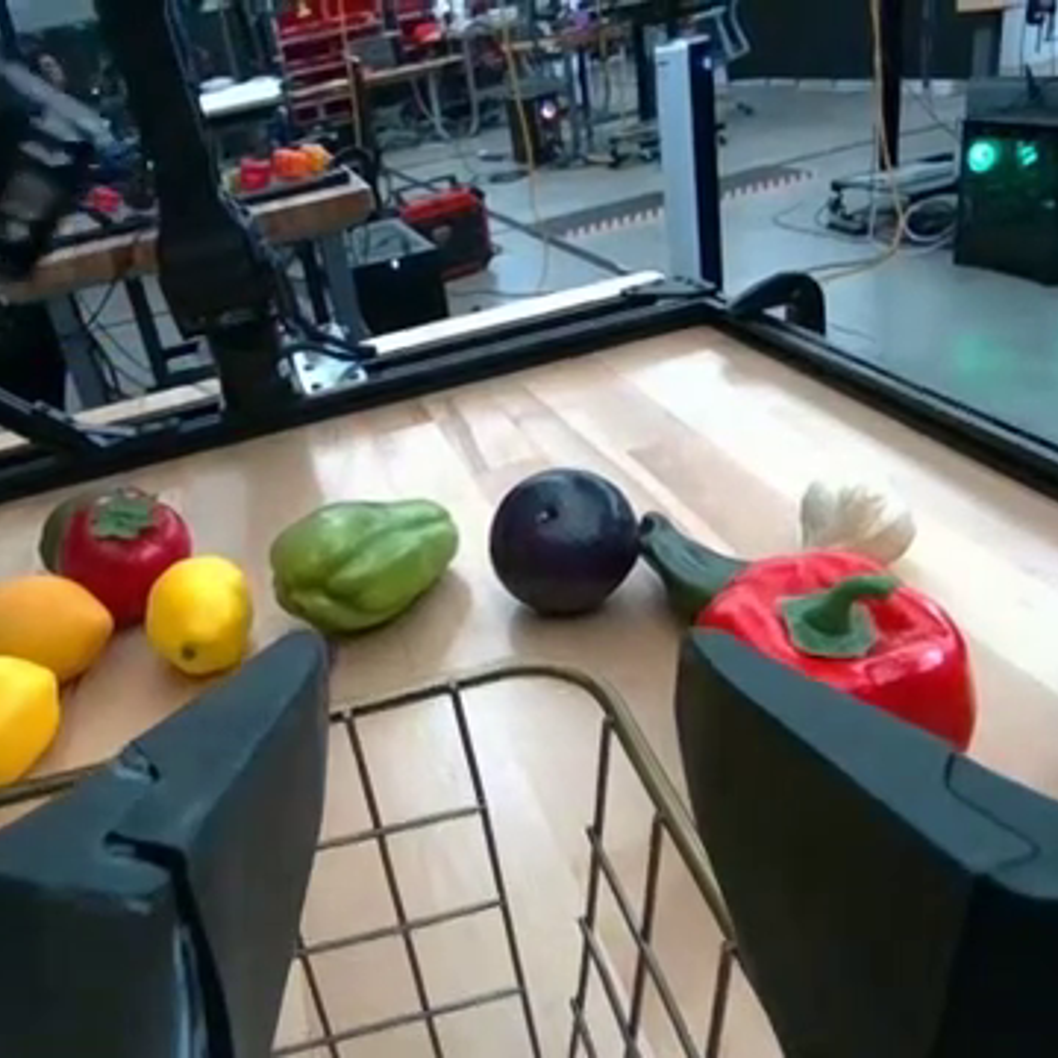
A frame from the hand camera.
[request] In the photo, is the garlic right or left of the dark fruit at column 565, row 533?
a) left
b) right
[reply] b) right
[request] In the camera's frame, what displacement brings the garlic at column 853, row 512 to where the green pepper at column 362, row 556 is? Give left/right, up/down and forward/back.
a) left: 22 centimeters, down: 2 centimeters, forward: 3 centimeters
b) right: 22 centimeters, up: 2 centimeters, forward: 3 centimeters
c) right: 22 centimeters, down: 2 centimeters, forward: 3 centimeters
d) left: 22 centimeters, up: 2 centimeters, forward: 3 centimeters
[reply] a) left: 22 centimeters, down: 2 centimeters, forward: 3 centimeters
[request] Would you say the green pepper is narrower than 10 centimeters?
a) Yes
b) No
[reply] a) Yes
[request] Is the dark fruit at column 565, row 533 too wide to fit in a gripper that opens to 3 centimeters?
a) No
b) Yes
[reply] b) Yes
